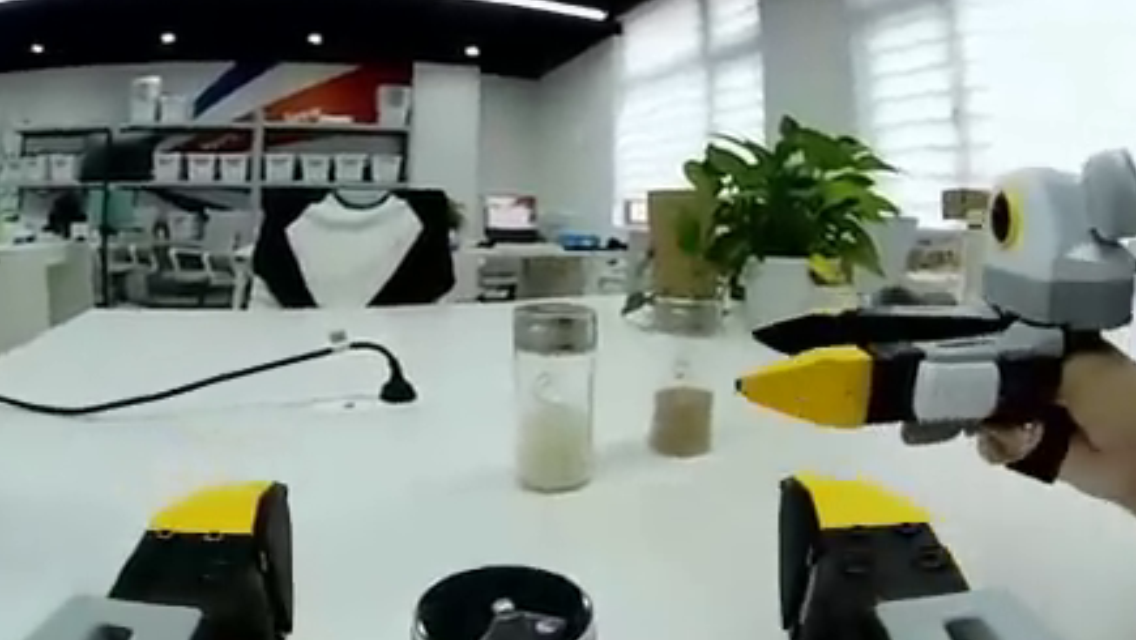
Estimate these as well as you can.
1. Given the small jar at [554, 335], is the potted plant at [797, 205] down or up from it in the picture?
up
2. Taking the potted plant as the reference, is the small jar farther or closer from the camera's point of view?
closer
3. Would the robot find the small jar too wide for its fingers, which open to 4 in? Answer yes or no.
no
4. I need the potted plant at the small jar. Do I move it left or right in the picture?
left
